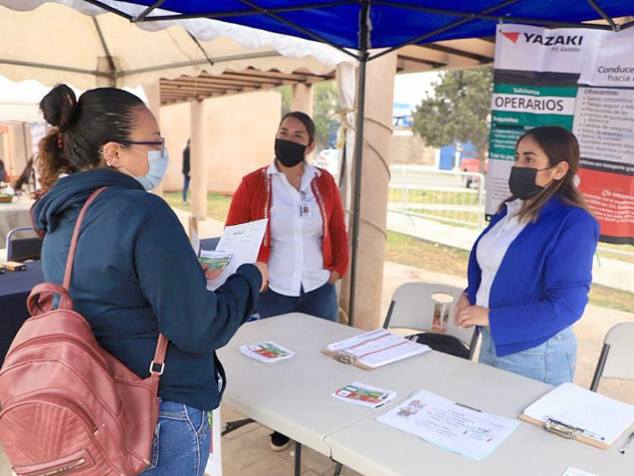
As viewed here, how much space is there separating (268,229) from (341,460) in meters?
1.53

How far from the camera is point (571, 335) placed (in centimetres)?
194

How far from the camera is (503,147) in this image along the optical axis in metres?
2.71

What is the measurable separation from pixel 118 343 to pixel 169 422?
0.71 feet

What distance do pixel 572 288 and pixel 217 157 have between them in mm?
15232

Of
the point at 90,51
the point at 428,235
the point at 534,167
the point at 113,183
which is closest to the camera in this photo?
the point at 113,183

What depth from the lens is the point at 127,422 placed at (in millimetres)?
1093

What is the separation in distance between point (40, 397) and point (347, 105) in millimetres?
3155

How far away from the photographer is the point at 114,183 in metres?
1.13

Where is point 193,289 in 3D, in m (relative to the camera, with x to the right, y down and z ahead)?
(-0.25, 0.10, 1.07)

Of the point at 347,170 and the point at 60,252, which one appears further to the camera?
the point at 347,170

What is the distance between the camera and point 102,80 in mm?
4749

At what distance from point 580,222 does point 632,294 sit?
18.0 ft

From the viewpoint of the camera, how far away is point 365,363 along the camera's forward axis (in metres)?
1.84

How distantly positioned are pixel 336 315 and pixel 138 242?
2036 millimetres

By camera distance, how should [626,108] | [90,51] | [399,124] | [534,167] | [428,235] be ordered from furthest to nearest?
[399,124], [428,235], [90,51], [626,108], [534,167]

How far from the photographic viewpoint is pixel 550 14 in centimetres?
246

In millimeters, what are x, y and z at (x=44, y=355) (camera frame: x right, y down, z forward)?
(-515, 221, 998)

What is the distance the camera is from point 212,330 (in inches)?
43.9

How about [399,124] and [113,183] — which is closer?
[113,183]

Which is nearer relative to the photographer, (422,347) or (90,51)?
(422,347)

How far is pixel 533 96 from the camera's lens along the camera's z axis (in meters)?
2.62

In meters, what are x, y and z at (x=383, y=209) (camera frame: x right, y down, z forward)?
(0.50, -0.21, 3.95)
